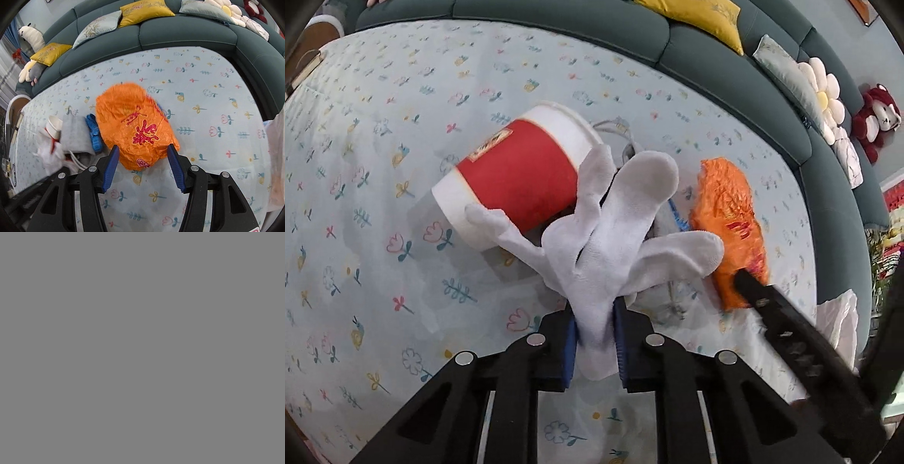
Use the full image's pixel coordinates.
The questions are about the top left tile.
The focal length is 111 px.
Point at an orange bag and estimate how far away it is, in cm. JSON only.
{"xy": [133, 121], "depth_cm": 13.7}
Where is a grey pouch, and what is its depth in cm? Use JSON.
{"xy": [75, 135], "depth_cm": 14.2}
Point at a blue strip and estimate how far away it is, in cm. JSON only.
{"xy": [93, 132], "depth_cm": 16.2}
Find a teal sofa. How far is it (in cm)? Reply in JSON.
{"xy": [178, 35], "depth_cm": 48.1}
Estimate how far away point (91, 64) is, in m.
0.640
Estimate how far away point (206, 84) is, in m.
0.166
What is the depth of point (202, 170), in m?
0.070
